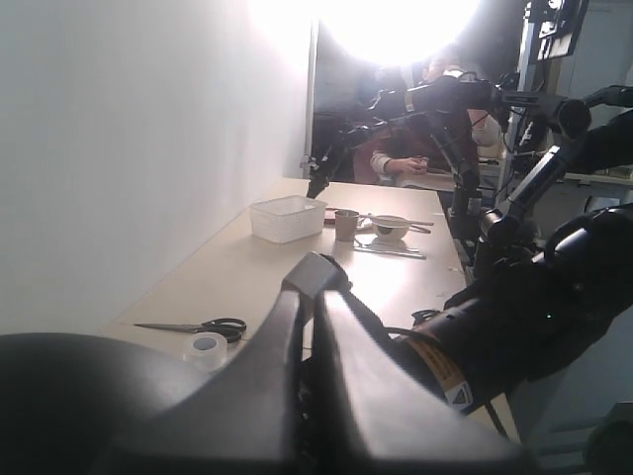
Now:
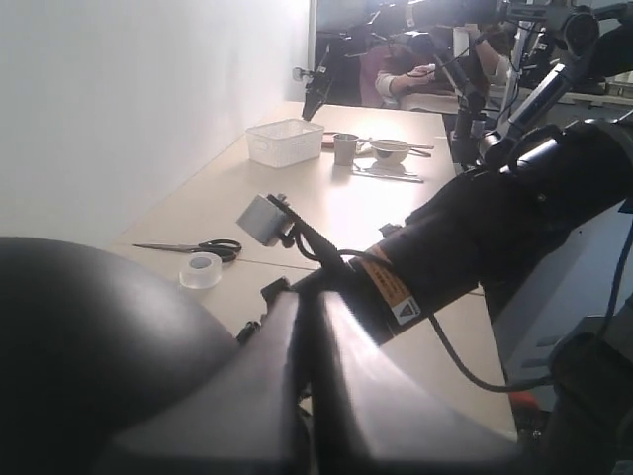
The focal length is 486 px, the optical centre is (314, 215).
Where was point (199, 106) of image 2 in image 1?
[204, 183]
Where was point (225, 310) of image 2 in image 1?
hidden
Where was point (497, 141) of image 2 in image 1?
[498, 218]
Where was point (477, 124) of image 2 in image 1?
[473, 201]
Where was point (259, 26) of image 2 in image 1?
[262, 108]
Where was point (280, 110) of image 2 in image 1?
[280, 186]
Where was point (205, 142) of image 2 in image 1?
[208, 219]
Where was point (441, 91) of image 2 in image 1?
[434, 169]
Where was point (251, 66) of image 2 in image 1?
[254, 145]
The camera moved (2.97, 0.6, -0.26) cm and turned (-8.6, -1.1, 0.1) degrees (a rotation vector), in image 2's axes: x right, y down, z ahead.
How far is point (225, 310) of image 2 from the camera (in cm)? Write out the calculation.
Match in image 1: hidden, so can't triangulate
Depth by eye ≈ 72.0 cm
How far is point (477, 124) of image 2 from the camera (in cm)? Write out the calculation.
Match in image 1: (473, 201)
Lens distortion: small
With the camera's turn undone = (473, 201) rotated by (8.6, 1.1, -0.1) degrees = (486, 126)
Parallax in x = 486 − 477 = 9 px, too small to triangulate
Depth by eye ≈ 147.8 cm
